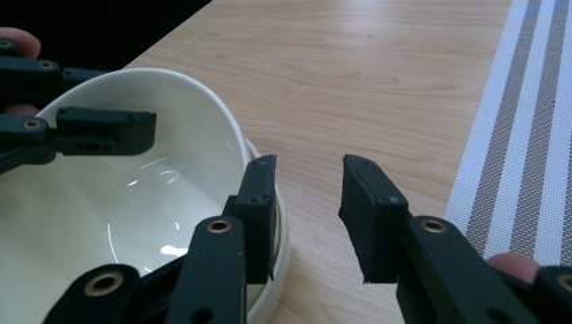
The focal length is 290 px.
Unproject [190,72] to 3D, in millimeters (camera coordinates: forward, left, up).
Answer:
(408, 132, 125)

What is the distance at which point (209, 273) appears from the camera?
0.181 ft

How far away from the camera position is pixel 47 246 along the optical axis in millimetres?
150

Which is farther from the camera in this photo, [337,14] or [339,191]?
[337,14]

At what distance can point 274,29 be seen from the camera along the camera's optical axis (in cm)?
42.9

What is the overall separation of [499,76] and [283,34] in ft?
0.875

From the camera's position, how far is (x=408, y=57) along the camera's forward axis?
310 millimetres

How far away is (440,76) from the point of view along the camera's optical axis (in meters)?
0.279

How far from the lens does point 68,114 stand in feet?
0.349

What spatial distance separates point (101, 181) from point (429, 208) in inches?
8.11

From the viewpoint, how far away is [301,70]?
0.342 metres

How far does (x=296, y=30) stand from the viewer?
411 mm

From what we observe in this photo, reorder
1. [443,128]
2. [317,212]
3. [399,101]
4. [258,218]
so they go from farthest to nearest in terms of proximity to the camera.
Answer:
[399,101] → [443,128] → [317,212] → [258,218]

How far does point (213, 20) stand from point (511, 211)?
0.501m

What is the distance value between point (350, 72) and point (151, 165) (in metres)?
0.229

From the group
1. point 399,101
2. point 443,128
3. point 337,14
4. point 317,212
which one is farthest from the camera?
point 337,14

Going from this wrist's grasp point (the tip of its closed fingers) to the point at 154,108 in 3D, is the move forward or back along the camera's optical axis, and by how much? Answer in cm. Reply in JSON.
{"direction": "forward", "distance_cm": 4.0}

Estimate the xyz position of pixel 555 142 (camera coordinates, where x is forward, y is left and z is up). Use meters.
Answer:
(0.206, -0.191, 0.014)

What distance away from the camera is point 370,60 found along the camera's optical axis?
0.324m

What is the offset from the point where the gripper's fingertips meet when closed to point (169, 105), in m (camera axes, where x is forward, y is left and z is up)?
(0.037, 0.068, 0.035)

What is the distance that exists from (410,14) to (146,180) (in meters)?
0.363

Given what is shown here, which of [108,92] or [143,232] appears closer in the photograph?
[108,92]

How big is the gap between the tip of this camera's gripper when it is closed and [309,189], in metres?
0.122

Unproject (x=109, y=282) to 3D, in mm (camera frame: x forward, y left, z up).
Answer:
(57, 34, -24)

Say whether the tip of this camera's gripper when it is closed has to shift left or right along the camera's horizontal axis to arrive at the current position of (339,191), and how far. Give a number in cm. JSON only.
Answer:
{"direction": "right", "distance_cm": 3.2}

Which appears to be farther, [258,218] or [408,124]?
[408,124]

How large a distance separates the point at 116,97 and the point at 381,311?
0.592 feet
